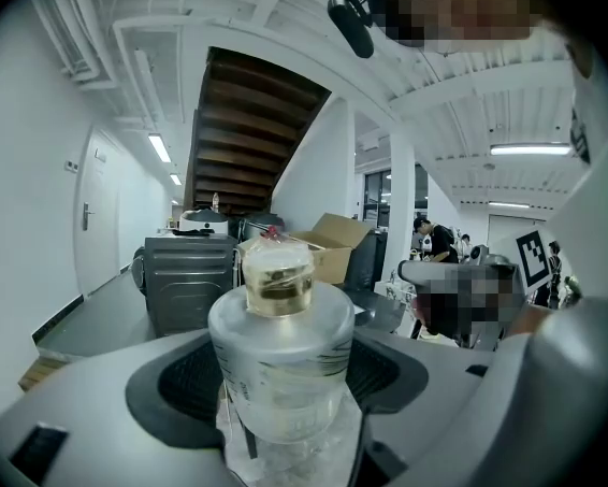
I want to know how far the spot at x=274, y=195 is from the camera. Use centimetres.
282.7 cm
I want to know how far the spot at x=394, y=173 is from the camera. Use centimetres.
192.8 cm
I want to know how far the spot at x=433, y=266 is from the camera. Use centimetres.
15.6 cm
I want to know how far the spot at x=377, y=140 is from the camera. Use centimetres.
529.2 cm
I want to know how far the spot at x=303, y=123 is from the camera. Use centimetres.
173.8 cm
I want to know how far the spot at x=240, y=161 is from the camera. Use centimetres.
196.2 cm
